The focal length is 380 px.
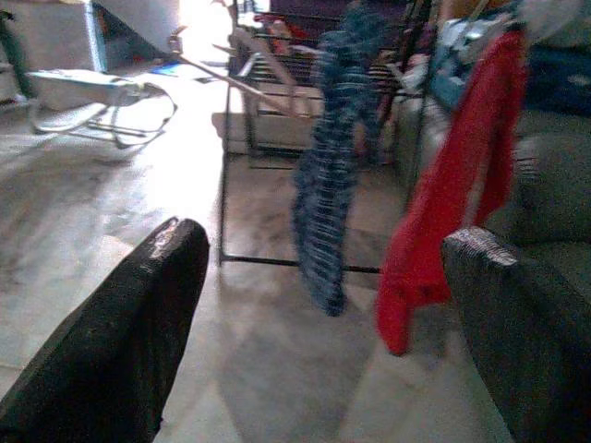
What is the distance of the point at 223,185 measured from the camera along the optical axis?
1.026 metres

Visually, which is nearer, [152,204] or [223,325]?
[223,325]

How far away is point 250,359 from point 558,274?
2.846ft

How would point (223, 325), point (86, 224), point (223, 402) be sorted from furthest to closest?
point (86, 224)
point (223, 325)
point (223, 402)

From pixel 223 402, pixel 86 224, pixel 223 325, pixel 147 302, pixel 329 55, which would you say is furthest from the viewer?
pixel 86 224

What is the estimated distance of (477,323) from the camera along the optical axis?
0.085 metres

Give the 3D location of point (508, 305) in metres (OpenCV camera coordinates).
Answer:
(0.041, 0.017, 0.073)

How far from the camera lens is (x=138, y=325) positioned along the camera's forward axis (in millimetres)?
62

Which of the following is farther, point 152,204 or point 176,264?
point 152,204

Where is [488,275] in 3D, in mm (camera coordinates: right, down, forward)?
(40, 12, 79)

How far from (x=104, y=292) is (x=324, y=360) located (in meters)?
0.884

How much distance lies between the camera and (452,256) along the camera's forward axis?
0.095m

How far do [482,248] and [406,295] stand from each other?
56.7 centimetres

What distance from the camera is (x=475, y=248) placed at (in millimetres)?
85

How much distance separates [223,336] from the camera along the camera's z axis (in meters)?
0.905

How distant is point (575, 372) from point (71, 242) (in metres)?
1.297

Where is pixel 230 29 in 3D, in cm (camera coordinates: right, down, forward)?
(-15.0, -43.1, 85.1)

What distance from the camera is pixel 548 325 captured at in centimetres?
6.3

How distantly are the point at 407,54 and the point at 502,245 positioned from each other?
130.1cm

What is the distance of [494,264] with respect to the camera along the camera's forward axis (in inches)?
3.02

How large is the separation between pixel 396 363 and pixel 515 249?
901mm

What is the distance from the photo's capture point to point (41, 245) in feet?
3.653

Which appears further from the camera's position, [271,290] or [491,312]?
[271,290]
